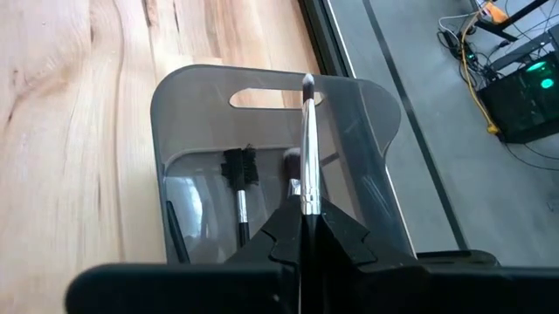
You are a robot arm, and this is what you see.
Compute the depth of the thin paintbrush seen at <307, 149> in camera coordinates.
It's about 0.103 meters away.
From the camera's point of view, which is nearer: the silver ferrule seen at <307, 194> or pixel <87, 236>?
The silver ferrule seen at <307, 194>, it seems.
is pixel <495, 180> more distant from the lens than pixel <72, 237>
Yep
